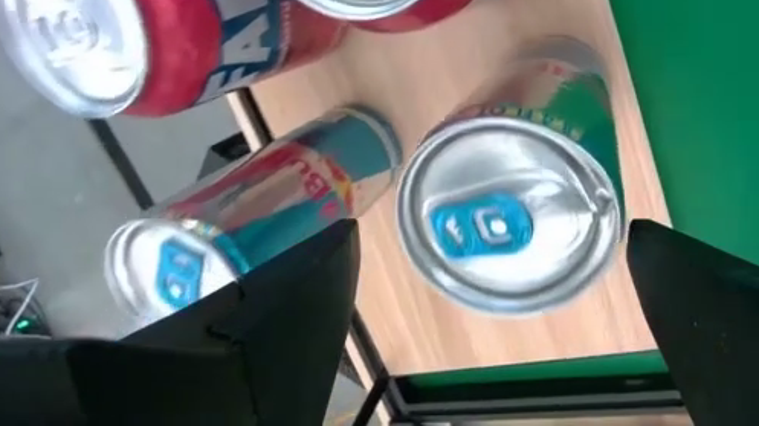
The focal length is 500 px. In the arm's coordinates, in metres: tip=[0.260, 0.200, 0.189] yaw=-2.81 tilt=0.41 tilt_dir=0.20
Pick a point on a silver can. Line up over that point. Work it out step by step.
Silver can: pixel (510, 211)
Going straight down, the gripper lands at: (528, 199)
Gap right in the image ≈ -0.004 m
Gap up in the image ≈ -0.004 m
Image right, in the arm's axes = (cos(yaw), sin(yaw)) = (cos(-2.81), sin(-2.81)) = (-0.946, -0.326)
Image up, in the arm's axes = (-sin(yaw), cos(yaw)) = (0.326, -0.946)
Move = gap right × image right + gap up × image up = -0.004 × (-0.946, -0.326) + (-0.004) × (0.326, -0.946) = (0.002, 0.005) m
New position = tip + move = (0.260, 0.200) + (0.002, 0.005) = (0.262, 0.205) m
Distance to move = √(0.002² + 0.005²) = 0.005 m
Lined up already (within 0.02 m)? 0.005 < 0.02, so yes
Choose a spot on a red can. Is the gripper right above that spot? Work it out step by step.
Red can: pixel (147, 16)
Going straight down, the gripper lands at: (528, 199)
Gap right in the image ≈ -0.111 m
Gap up in the image ≈ 0.048 m
Image right, in the arm's axes = (cos(yaw), sin(yaw)) = (cos(-2.81), sin(-2.81)) = (-0.946, -0.326)
Image up, in the arm's axes = (-sin(yaw), cos(yaw)) = (0.326, -0.946)
Move = gap right × image right + gap up × image up = -0.111 × (-0.946, -0.326) + 0.048 × (0.326, -0.946) = (0.121, -0.009) m
New position = tip + move = (0.260, 0.200) + (0.121, -0.009) = (0.381, 0.191) m
Distance to move = √(0.121² + (-0.009)²) = 0.121 m
Lined up (within 0.02 m)? 0.121 ≥ 0.02, so no
